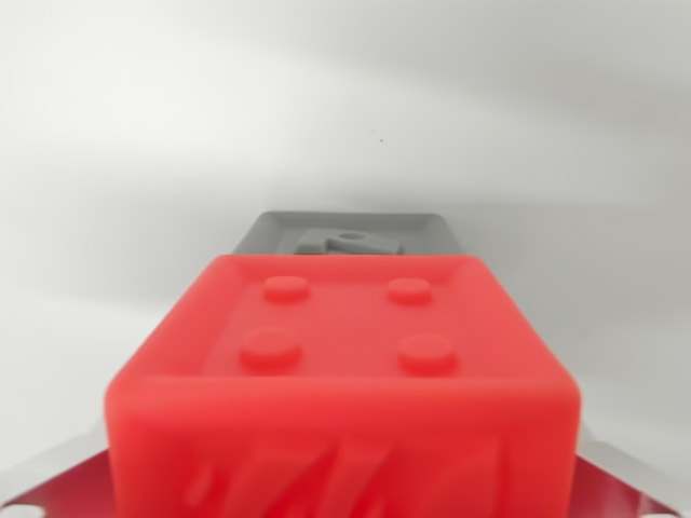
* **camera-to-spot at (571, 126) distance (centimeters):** 16
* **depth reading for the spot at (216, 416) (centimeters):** 6
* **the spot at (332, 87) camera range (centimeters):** 15
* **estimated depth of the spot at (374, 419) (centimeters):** 6
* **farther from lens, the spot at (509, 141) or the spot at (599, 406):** spot at (599, 406)
